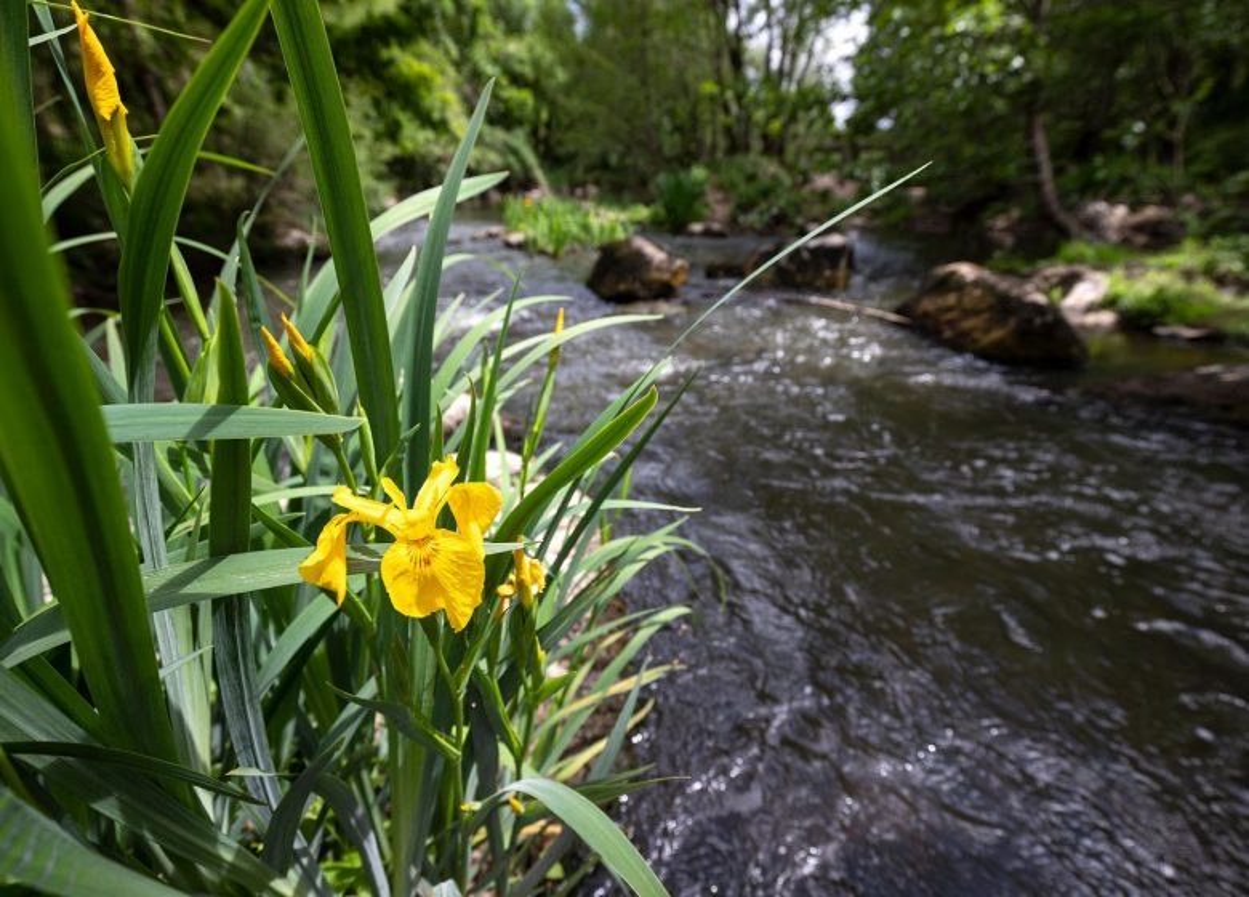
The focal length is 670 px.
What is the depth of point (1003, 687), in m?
1.33
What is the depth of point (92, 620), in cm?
56.8
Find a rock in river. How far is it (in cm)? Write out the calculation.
Location: (993, 317)
Edges: (919, 292), (1086, 351)
Span in pixels = sqrt((1086 - 919)^2 + (351 - 292)^2) = 177 px
Real span ≈ 81.0 cm
Distance from the camera = focal length * real span / span in pixels = 670 * 81.0 / 177 = 306.6 cm
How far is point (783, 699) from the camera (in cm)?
129.8
